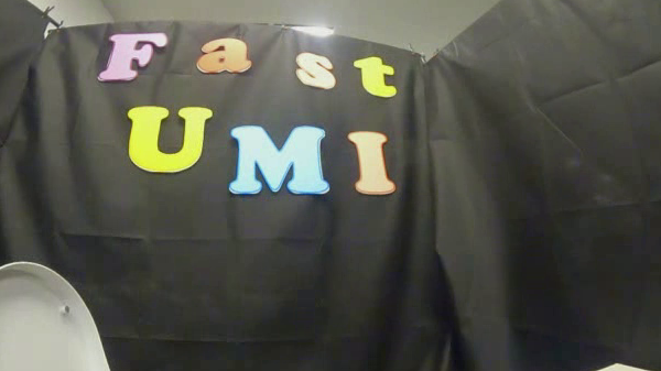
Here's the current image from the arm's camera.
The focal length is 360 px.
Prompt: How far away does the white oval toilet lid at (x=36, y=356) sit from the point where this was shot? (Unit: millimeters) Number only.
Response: 339

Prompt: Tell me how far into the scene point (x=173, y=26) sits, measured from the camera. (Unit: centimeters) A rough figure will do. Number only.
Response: 167

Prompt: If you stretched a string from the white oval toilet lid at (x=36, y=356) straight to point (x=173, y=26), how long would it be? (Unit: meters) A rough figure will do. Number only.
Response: 1.90

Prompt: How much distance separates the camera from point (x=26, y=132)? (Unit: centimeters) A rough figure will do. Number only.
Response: 113

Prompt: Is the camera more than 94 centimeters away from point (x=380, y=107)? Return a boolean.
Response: True

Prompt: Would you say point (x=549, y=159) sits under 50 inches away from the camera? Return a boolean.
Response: True

